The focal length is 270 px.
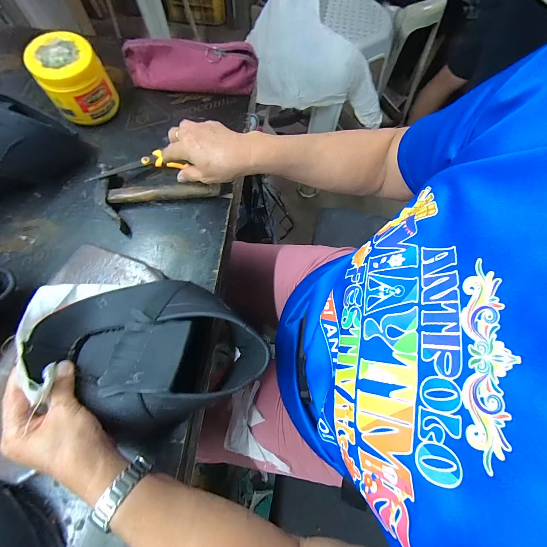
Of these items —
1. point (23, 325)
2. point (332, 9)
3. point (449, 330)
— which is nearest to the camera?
point (449, 330)

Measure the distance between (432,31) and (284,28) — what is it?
0.653 meters

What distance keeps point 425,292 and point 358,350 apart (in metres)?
0.072

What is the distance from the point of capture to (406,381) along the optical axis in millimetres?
197

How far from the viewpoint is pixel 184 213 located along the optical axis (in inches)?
16.85

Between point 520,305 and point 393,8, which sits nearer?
point 520,305

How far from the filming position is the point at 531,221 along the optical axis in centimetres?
15.3

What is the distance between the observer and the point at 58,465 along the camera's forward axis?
233mm

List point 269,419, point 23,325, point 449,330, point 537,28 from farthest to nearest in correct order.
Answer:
point 537,28
point 269,419
point 23,325
point 449,330

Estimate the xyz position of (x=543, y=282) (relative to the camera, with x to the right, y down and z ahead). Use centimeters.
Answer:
(14.3, 0.5, 14.6)

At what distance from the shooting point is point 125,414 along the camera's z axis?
0.282 metres

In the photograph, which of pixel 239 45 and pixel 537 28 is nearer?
pixel 239 45

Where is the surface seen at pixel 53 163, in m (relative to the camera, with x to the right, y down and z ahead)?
(-0.338, -0.169, 0.422)

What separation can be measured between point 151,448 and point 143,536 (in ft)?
0.325

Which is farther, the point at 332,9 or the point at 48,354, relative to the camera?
the point at 332,9

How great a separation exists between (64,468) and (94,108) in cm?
50.0

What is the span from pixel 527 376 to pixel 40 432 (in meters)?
0.365

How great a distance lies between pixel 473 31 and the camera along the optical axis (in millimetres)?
1114

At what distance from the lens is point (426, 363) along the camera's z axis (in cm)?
19.0

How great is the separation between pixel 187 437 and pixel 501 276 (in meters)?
0.350

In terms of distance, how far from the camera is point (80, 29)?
118.3cm

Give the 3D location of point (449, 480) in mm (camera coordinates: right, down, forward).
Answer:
(101, 119, 158)

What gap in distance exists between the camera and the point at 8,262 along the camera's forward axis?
1.270ft
